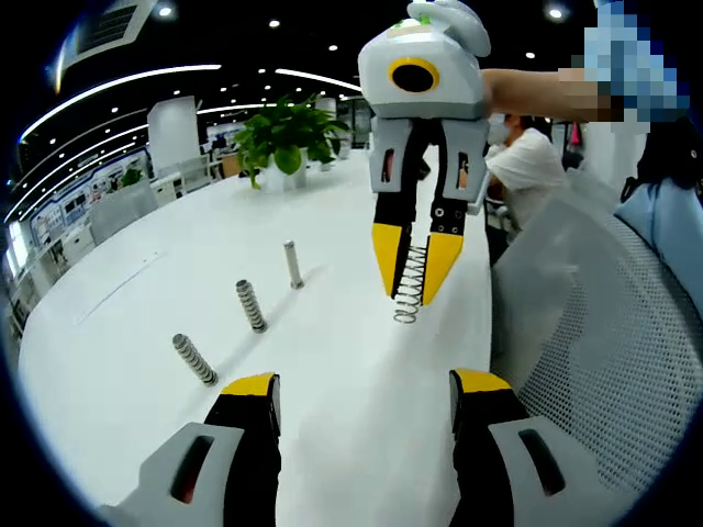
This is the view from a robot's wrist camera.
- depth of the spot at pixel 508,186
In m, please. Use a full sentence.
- From the viewpoint of this photo, the spot at pixel 508,186 is 0.612 metres away.
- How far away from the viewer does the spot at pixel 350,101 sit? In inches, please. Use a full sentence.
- Seen from the camera, the spot at pixel 350,101 lies at a depth of 197.0 inches.
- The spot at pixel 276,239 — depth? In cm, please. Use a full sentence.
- Looking through the camera, the spot at pixel 276,239 is about 38.9 centimetres away.
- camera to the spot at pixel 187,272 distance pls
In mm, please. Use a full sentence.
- Seen from the camera, the spot at pixel 187,272 lies at a depth of 307 millimetres.
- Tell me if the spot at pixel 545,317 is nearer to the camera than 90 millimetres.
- no
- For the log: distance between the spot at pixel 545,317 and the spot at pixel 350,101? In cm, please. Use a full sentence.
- Taking depth into account, the spot at pixel 545,317 and the spot at pixel 350,101 are 654.3 centimetres apart.
